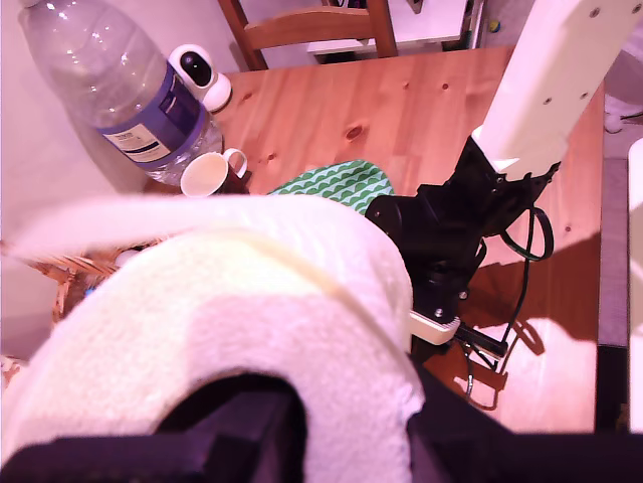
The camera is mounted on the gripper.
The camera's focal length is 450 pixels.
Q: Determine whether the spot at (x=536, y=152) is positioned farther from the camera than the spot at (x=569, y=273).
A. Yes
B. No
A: B.
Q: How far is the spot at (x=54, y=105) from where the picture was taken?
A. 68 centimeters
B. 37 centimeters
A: A.
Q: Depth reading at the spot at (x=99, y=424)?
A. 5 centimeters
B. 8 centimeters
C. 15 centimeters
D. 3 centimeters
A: B.
